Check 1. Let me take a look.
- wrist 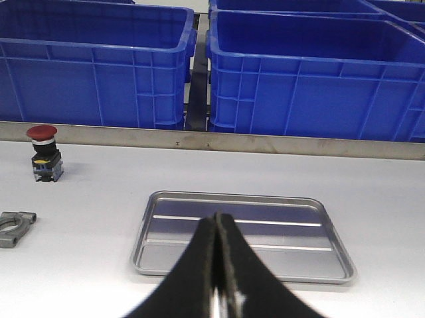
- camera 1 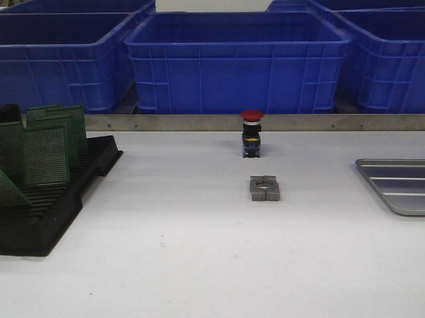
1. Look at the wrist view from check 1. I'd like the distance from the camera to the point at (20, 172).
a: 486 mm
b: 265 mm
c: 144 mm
a
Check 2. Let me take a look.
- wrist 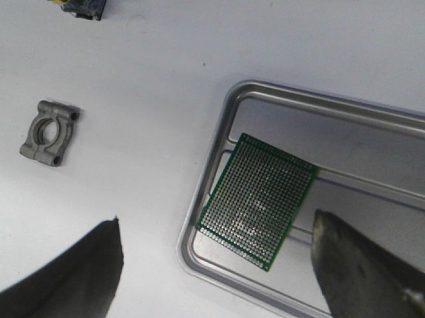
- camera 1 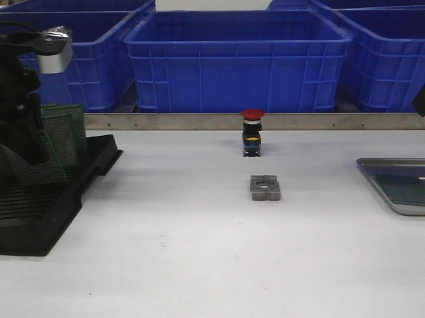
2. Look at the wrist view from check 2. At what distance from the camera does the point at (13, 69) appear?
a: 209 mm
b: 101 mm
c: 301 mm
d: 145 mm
c
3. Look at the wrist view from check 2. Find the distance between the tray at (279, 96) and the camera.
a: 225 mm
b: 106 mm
a
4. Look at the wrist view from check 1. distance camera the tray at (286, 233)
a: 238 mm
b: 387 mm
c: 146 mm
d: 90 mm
b
